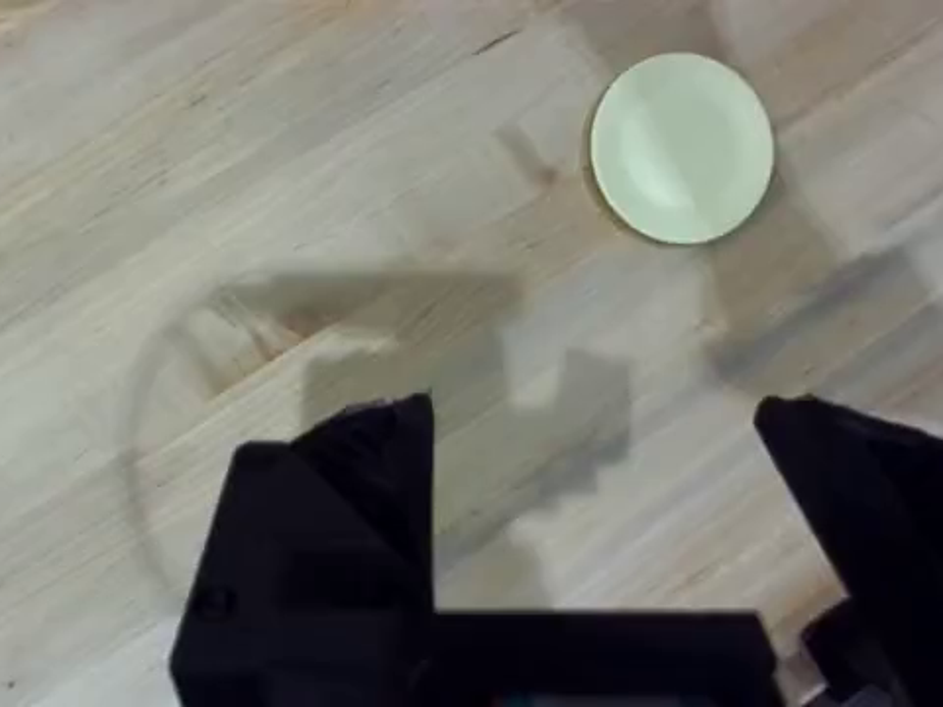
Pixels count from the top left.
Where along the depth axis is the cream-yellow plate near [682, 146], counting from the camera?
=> Around 434 millimeters.
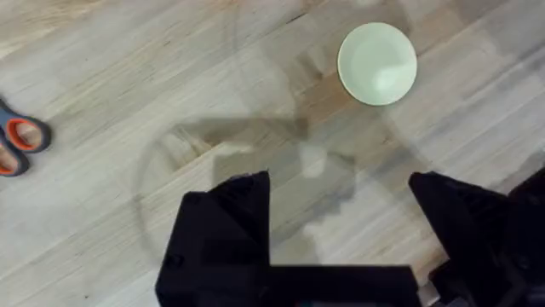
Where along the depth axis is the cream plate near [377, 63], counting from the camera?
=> Around 433 millimeters.
